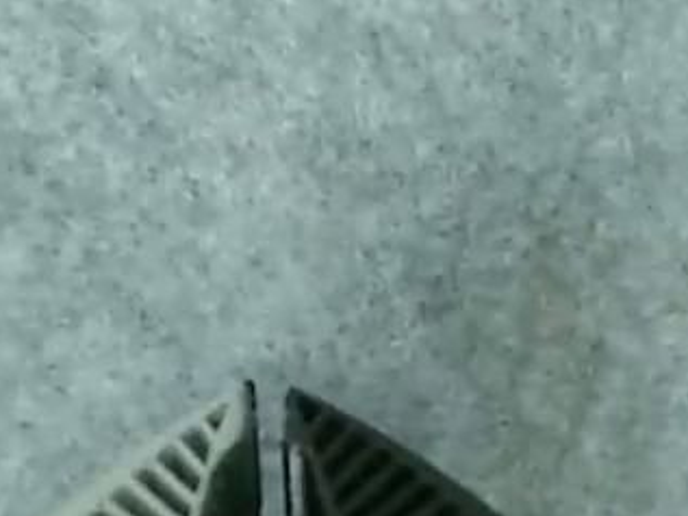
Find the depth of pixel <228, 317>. Around 13.6 cm
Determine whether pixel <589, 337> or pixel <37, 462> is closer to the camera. Pixel <37, 462>
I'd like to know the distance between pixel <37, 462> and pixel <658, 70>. Around 11.3 cm
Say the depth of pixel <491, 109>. Around 15.2 cm
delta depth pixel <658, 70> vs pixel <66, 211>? Around 3.1 cm
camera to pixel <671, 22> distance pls Around 16.3 cm
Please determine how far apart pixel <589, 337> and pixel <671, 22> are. Around 5.5 cm
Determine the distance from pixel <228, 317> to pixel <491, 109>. Around 5.2 cm
